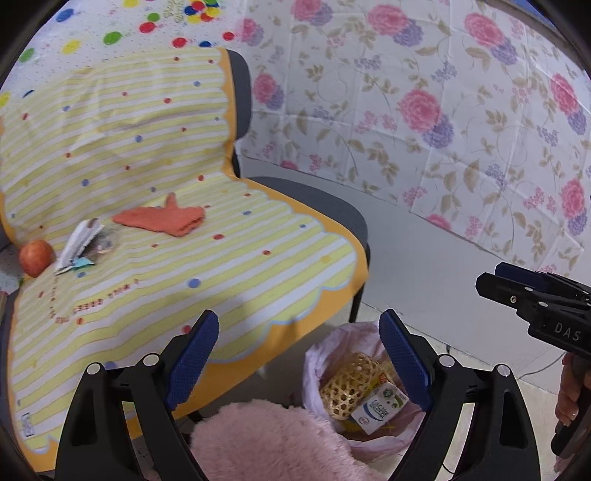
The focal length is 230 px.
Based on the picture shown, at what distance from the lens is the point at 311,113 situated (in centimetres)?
57.8

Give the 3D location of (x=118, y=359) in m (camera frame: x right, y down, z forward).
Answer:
(-0.171, 0.102, 0.148)

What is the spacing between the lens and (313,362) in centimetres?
36.4

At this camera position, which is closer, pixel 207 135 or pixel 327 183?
pixel 207 135

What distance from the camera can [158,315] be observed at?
7.55 inches

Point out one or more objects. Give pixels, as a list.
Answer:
- fluffy pink sleeve [273,444]

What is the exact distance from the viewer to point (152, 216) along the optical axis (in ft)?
1.08

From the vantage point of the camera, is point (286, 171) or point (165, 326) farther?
point (286, 171)

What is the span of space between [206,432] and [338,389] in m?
0.31

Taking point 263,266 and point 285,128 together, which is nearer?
point 263,266

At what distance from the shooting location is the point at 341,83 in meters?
0.48

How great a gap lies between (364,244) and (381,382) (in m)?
0.29

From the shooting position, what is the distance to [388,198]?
58.3cm

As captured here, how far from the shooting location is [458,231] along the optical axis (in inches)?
19.51

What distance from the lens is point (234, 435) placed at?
0.13 m

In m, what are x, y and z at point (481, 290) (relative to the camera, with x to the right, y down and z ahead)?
(0.144, 0.030, 0.134)

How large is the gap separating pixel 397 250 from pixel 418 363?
0.63m

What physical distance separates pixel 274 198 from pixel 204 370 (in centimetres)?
31.6
